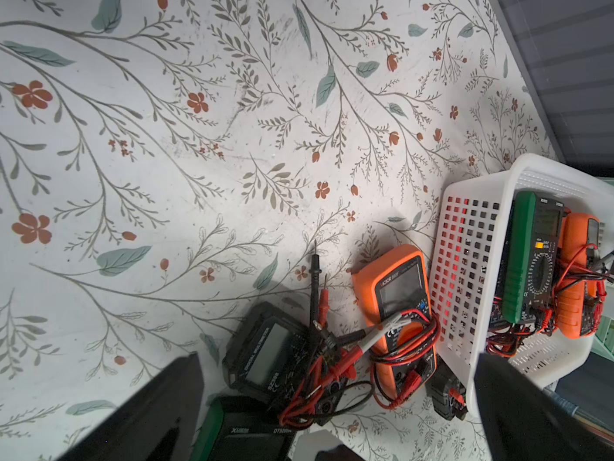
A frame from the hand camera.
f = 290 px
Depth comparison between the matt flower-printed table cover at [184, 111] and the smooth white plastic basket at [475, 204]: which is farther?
The smooth white plastic basket
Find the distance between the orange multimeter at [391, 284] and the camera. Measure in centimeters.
Approximately 30.1 cm
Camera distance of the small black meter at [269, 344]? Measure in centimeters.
Approximately 24.9 cm
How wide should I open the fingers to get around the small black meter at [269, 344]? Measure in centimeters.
Approximately 6.1 cm
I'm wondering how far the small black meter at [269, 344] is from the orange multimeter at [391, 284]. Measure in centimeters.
Approximately 13.0 cm
